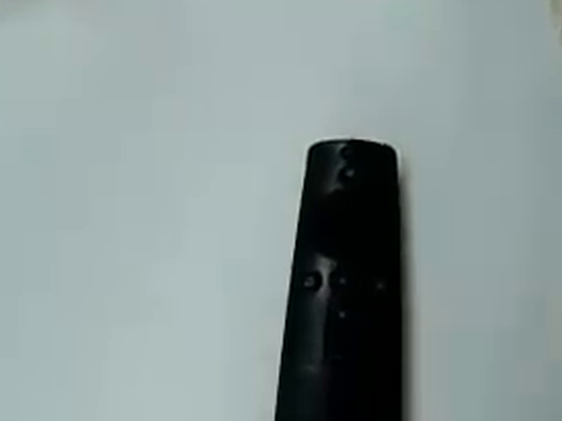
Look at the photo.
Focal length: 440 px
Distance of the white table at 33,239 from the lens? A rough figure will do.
186 mm
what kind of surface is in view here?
It's a plain, pale white or light grey surface, probably a tabletop.
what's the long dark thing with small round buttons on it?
It looks like a remote control.
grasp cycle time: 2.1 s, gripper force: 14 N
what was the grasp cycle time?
The grasp cycle time was 2.1 s.
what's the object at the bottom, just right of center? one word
Remote
